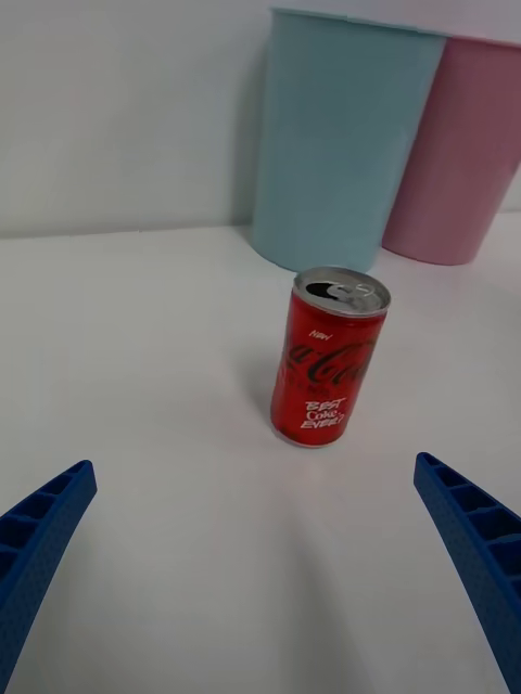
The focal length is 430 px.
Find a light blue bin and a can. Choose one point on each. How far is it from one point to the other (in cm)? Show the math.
Light blue bin: at (341, 121), depth: about 36.5 cm
Can: at (331, 329), depth: about 21.4 cm
Difference across the image: about 18.9 cm
Depth difference = 36.5 - 21.4 = 15.1 cm
Total distance = sqrt(difference across the image^2 + depth difference^2) = sqrt(18.9^2 + 15.1^2) = 24.2 cm
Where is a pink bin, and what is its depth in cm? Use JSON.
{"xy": [467, 145], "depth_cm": 43.6}
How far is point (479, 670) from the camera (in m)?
0.176
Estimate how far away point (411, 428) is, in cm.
28.7
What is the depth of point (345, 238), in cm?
43.4
